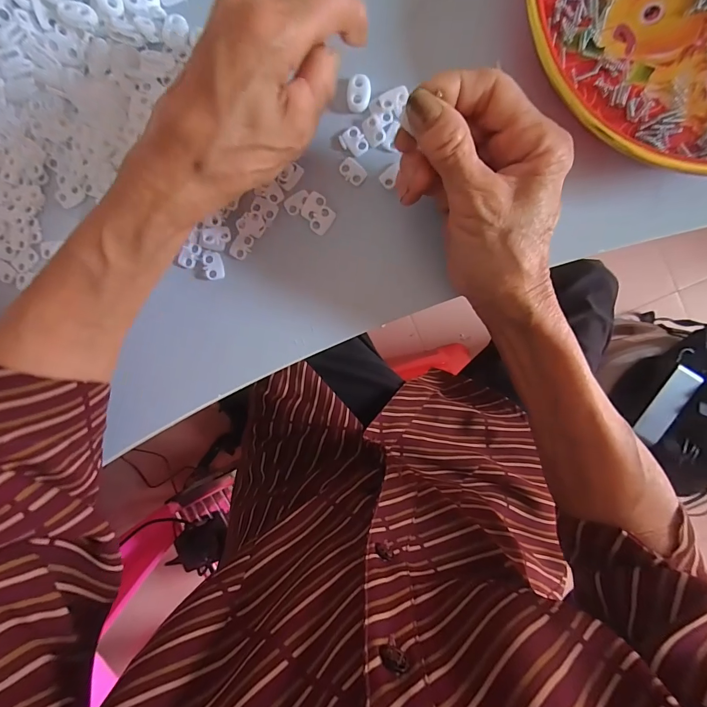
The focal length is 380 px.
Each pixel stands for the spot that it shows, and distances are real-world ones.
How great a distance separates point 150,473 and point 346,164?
106.3cm

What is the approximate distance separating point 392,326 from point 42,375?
825 mm

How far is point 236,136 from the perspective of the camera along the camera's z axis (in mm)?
168

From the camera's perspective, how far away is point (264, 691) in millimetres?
168

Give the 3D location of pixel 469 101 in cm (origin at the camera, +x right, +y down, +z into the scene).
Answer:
(5.6, -12.1, 18.1)

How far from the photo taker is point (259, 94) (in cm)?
16.6

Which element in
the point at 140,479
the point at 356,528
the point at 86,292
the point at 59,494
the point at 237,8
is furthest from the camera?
the point at 140,479

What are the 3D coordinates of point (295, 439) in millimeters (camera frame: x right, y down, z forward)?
(-62, 91, 400)

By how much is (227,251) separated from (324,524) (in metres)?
0.214

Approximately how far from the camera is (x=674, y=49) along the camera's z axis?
0.225 m

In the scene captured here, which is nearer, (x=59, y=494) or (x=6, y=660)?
(x=6, y=660)

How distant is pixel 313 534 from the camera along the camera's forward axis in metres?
0.279

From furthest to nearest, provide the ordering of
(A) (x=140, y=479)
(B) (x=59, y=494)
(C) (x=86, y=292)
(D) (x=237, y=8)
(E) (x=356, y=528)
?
(A) (x=140, y=479), (E) (x=356, y=528), (B) (x=59, y=494), (C) (x=86, y=292), (D) (x=237, y=8)

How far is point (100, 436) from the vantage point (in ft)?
0.821

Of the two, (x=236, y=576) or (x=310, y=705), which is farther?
(x=236, y=576)

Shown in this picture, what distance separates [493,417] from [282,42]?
1.214 feet

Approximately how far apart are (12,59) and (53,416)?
0.228 meters

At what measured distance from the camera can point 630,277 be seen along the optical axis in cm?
97.5

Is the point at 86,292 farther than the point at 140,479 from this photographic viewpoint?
No

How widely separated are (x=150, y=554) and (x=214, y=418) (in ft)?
1.114

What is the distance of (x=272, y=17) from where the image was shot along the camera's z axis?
0.519 feet

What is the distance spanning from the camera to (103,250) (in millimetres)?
180

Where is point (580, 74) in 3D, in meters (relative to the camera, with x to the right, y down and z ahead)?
(0.139, -0.171, 0.230)
